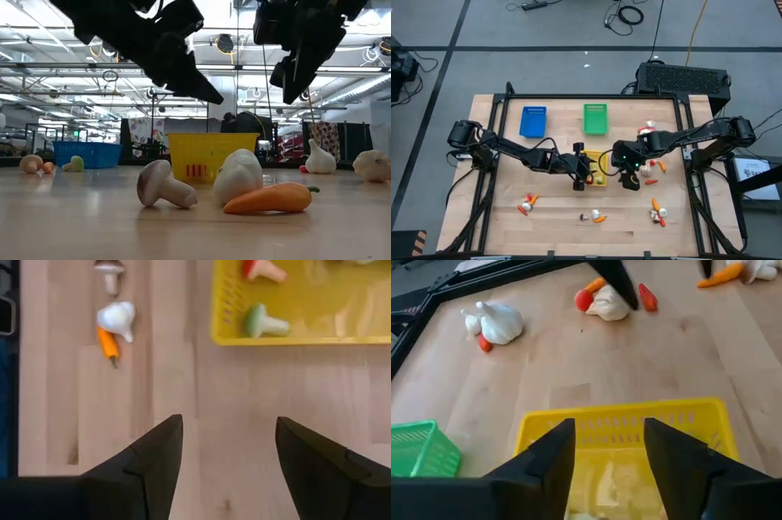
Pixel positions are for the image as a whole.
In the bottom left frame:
How much reach is still needed along the approach axis to get level with the yellow basket at column 323, row 340? (Unit: inches) Tell me briefly. Answer: 2.1 in from the fingertips.
Before approaching the yellow basket at column 323, row 340, how far must I move horizontally and vertically to be lined up? (Unit: inches) Answer in a sentence. Answer: Move 2.3 in to the right and 1.1 in up to align with the yellow basket at column 323, row 340.
